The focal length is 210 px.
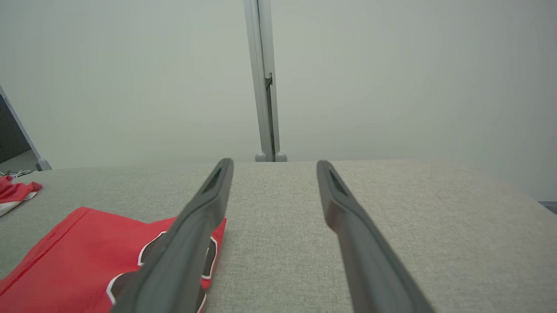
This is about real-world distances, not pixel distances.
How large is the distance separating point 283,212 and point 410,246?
0.150m

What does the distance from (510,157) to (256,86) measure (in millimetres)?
834

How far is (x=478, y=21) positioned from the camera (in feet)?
1.621

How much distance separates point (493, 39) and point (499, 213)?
20.36 inches

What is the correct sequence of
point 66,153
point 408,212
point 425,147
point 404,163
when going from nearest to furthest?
point 408,212, point 404,163, point 425,147, point 66,153

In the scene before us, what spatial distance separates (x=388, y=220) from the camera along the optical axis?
260 millimetres

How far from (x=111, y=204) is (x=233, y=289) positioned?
0.260 meters

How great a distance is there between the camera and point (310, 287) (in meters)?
0.192

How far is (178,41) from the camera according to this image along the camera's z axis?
0.603 metres

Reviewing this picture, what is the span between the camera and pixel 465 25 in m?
0.502

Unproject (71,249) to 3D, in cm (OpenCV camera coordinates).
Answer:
(-21.7, 10.0, 21.3)

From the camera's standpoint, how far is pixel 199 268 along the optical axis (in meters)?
0.067

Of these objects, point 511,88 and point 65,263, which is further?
point 511,88

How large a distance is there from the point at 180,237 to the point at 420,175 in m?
0.393

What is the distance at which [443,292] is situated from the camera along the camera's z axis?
180mm

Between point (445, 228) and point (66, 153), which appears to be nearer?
point (445, 228)

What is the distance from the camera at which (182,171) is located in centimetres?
42.3

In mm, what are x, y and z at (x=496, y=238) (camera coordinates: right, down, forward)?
(246, 94, 223)

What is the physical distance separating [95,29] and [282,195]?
76.7 centimetres

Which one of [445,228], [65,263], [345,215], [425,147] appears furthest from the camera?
[425,147]

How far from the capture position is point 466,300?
0.172 m

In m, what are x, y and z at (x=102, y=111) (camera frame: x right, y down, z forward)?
(-0.618, -0.154, 0.734)

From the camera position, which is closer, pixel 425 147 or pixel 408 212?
pixel 408 212
